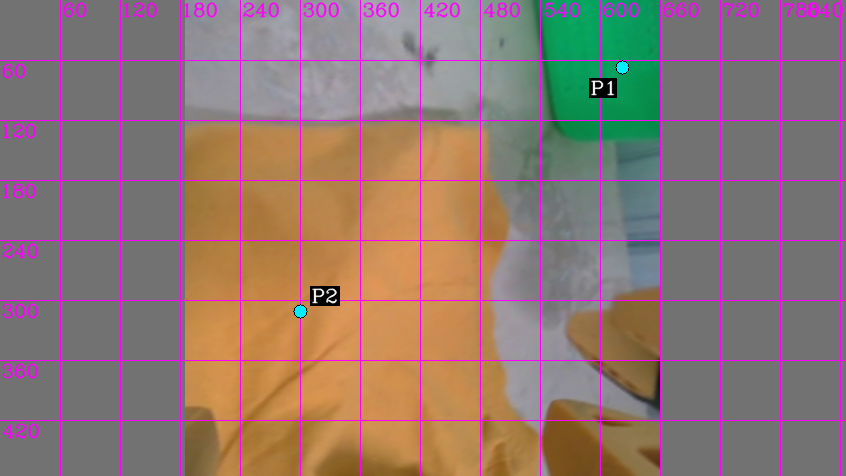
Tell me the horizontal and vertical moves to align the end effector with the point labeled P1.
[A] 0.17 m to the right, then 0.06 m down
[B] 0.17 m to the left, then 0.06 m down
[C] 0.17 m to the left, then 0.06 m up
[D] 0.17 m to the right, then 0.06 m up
[D] 0.17 m to the right, then 0.06 m up
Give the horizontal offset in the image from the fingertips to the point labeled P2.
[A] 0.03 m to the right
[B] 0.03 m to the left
[B] 0.03 m to the left
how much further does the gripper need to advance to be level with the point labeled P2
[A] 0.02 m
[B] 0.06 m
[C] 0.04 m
[B] 0.06 m
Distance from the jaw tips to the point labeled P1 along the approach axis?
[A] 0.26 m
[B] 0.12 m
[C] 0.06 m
[A] 0.26 m
